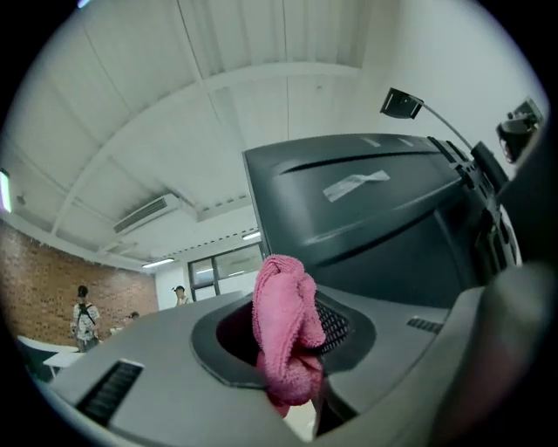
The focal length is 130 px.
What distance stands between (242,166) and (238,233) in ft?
6.903

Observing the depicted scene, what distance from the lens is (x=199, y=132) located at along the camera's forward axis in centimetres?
105.8

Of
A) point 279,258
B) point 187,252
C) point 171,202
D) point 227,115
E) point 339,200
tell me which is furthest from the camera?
point 187,252

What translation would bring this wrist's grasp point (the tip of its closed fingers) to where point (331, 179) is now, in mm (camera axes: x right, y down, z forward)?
(69, -118, 73)

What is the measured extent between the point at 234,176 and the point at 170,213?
3.496 ft

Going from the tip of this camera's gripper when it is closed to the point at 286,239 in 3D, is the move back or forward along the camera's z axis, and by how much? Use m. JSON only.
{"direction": "forward", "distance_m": 0.043}

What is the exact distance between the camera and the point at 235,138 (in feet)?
4.188

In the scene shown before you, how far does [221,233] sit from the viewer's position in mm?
3033

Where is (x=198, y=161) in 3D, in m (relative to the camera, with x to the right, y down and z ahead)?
(-0.973, -0.735, 1.336)

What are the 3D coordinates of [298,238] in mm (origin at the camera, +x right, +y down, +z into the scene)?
(22, 19, 150)

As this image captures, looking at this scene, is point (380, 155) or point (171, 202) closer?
point (380, 155)

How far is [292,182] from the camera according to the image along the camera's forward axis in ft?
0.625

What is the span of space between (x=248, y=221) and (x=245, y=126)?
6.534 feet

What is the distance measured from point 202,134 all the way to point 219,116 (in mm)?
253

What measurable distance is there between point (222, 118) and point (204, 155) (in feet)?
1.618

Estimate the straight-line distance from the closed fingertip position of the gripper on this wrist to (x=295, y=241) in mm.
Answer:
52

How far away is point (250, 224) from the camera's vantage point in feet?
10.050

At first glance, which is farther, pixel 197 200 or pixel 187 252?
pixel 187 252

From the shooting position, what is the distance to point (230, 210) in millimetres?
2180

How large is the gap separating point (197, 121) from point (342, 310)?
1.594m

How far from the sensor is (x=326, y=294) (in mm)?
81

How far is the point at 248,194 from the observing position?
218.4cm

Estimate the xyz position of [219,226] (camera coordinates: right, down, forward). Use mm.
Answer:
(-1321, 84, 2706)

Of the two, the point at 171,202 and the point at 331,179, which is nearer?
the point at 331,179

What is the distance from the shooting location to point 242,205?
220.3 cm

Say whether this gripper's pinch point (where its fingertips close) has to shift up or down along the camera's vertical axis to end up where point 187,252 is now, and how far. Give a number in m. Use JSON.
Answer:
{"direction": "down", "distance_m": 0.828}

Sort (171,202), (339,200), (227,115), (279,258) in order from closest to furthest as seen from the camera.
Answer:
1. (279,258)
2. (339,200)
3. (227,115)
4. (171,202)
